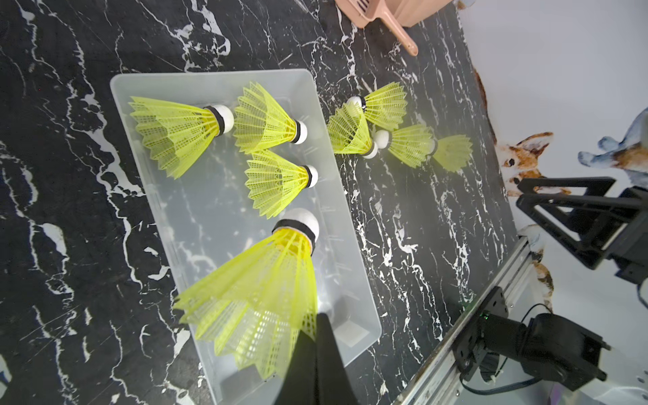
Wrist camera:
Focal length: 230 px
Which of these is closer to the viewer: the box at (207, 239) or the point at (420, 211)?
Options: the point at (420, 211) | the box at (207, 239)
-> the box at (207, 239)
The point at (400, 169): more than 23 cm from the lens or not?
Options: Yes | No
-> Yes
Which sits in front relative to the camera, the point at (420, 79) or the point at (526, 231)?
Options: the point at (420, 79) | the point at (526, 231)
-> the point at (420, 79)
Nearer to camera: the point at (470, 278), or the point at (578, 274)?
Options: the point at (578, 274) | the point at (470, 278)
-> the point at (470, 278)
What's the camera's distance to the point at (156, 386)?
Options: 38.0 cm | 72.6 cm | 138.6 cm | 19.9 cm
-> 19.9 cm
